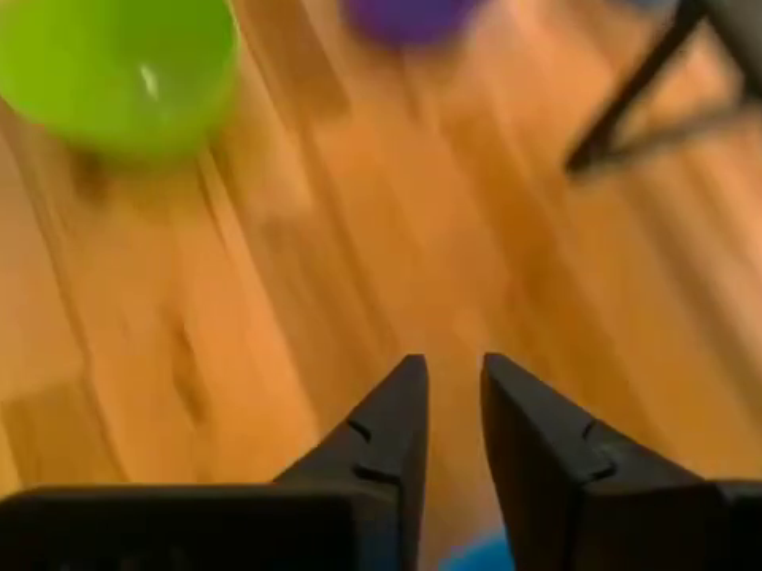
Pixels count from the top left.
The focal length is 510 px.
Question: In the eye-in-hand camera, how far vertically is the purple bowl at (402, 22) from the gripper's approach line?
Answer: up: 9.6 cm

Question: What's the end-effector-frame vertical offset between the gripper's line and the green bowl at (108, 68)?
Answer: up: 7.0 cm

Question: From the camera, how far is the green bowl at (108, 68)?
Answer: ~29.6 cm

Question: Lateral offset, tool tip to the purple bowl at (402, 22)?
Answer: left: 1.5 cm

